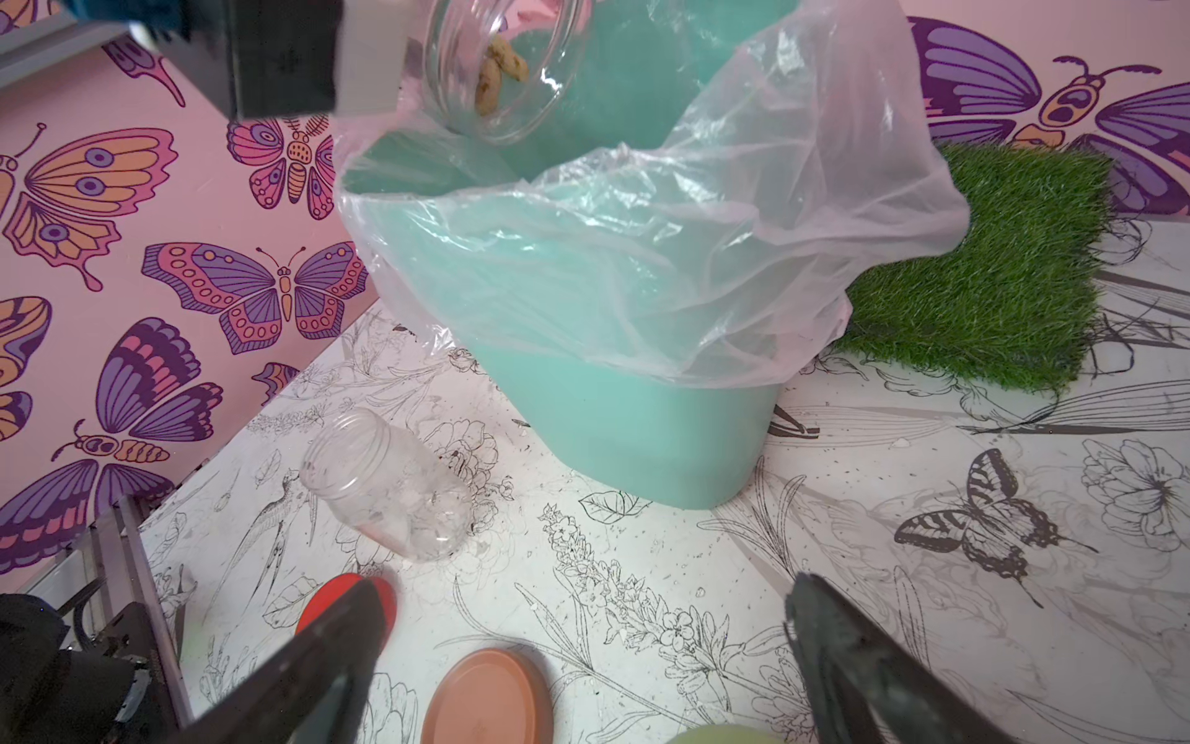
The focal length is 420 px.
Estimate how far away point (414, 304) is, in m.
0.220
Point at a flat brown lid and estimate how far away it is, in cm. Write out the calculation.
Location: (489, 700)
Endpoints: (434, 694), (552, 694)
Span in the image = 552 - 434 = 118 px
Actual span ≈ 7.9 cm
Depth = focal length * actual span / span in the image = 420 * 7.9 / 118 = 28.1 cm
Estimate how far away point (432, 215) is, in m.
0.152
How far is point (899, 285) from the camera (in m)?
0.338
